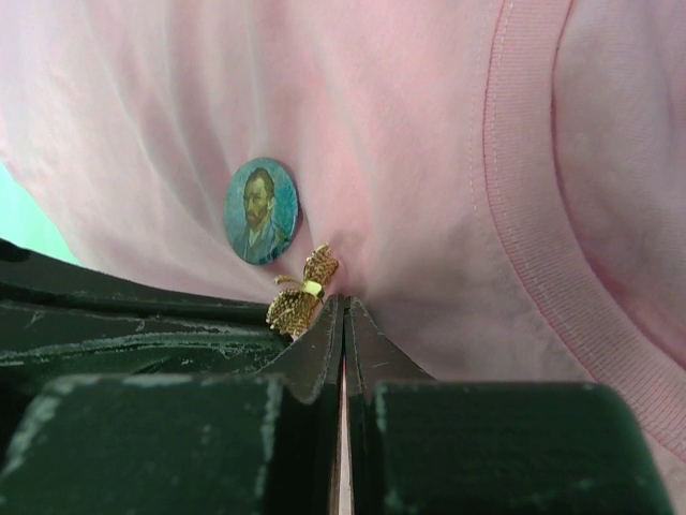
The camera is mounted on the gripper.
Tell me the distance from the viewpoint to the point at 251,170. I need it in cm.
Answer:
I'd estimate 17.8 centimetres.
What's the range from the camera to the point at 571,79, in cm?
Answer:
About 9.9 centimetres from the camera.
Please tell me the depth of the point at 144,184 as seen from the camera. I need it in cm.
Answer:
Close to 24.8 centimetres.
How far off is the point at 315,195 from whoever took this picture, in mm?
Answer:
I'd estimate 160 millimetres.
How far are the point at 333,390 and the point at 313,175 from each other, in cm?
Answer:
Around 10.2 centimetres, point to point.
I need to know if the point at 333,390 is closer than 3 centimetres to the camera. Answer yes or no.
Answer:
No
